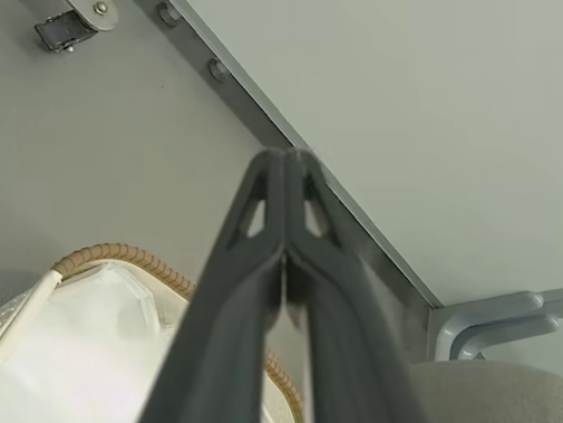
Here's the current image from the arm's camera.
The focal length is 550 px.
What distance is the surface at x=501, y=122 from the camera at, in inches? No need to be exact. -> About 26 in from the camera.
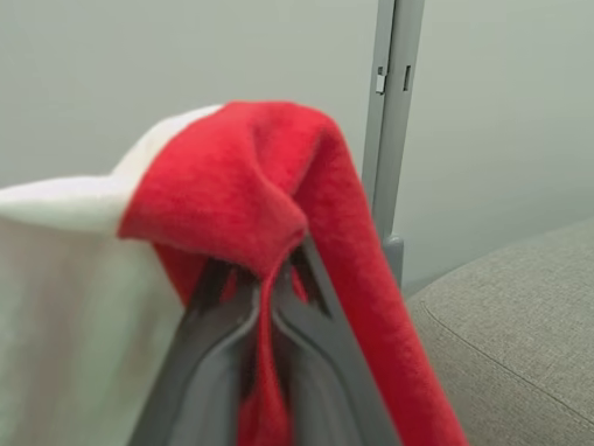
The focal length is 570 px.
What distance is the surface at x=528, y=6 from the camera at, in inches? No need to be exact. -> About 35 in from the camera.
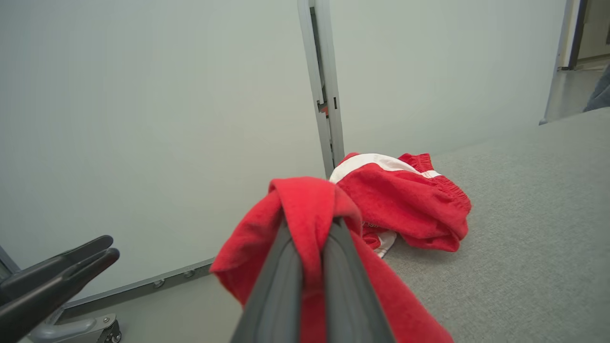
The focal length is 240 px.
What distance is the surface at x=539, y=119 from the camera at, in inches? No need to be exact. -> About 38 in from the camera.
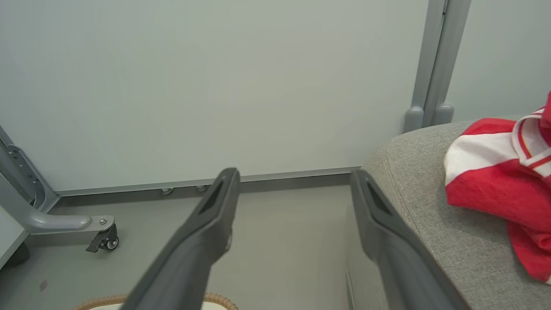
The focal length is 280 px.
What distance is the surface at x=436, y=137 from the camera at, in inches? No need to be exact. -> About 13 in from the camera.
